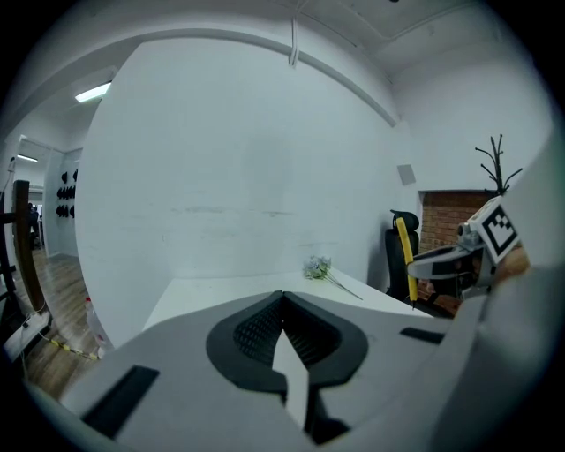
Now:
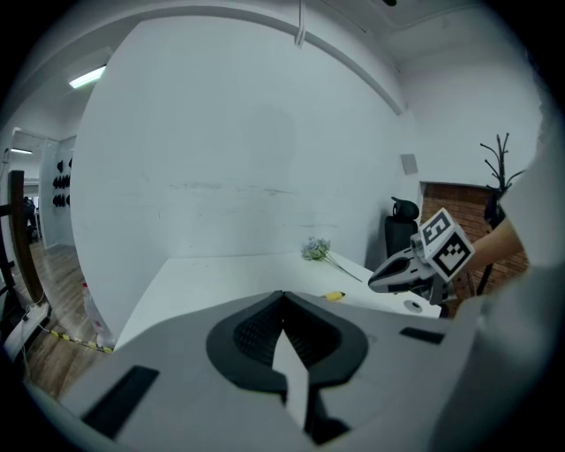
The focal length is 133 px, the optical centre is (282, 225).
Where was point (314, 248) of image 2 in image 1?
[315, 267]
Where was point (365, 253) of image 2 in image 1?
[366, 270]
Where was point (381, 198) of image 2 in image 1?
[380, 211]
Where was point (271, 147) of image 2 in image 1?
[270, 171]
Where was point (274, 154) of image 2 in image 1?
[272, 177]
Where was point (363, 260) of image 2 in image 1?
[365, 277]
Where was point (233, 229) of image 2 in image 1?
[235, 250]
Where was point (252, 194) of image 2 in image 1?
[252, 217]
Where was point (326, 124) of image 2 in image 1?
[322, 144]
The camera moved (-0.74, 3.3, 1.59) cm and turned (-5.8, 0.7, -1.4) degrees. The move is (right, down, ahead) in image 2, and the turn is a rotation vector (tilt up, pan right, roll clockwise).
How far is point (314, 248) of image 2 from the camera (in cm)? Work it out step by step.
Match in image 1: (315, 267)
Lens distortion: small
With the camera's turn undone = (315, 267) rotated by (5.8, -0.7, 1.4) degrees = (312, 253)
Disparity in y = 253 - 248 = 5 px, too small to triangulate
Estimated depth ~ 57.0 cm
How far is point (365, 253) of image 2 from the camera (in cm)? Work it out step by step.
Match in image 1: (366, 270)
Lens distortion: too large to triangulate
Estimated depth ~ 95.4 cm
